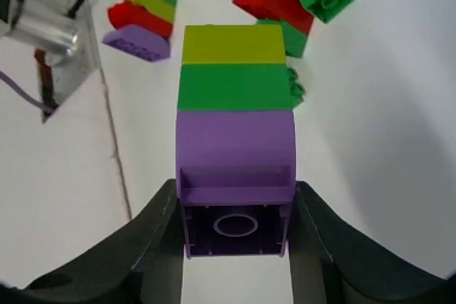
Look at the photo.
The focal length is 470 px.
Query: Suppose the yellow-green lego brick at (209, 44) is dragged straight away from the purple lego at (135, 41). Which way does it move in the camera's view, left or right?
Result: right
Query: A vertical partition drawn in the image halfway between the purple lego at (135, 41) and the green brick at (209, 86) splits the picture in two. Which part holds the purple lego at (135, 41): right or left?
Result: left
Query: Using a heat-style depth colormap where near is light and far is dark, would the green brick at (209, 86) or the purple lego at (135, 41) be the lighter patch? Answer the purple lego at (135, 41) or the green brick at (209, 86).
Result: the green brick
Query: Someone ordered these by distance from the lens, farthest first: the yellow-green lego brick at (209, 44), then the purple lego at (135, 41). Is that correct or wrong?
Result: wrong
